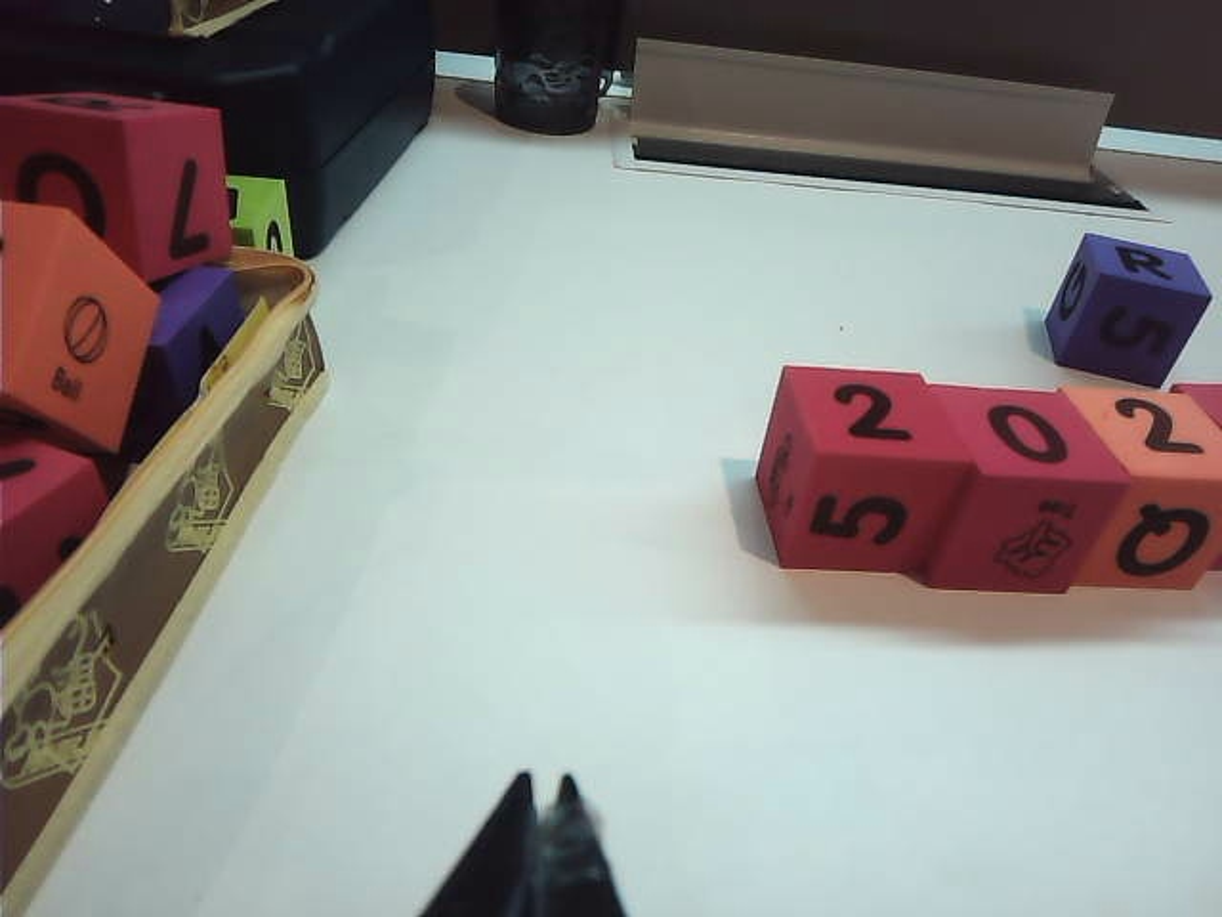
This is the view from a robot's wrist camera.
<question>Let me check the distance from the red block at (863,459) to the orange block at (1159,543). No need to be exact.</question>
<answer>4 inches</answer>
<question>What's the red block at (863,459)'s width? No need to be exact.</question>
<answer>3 inches</answer>
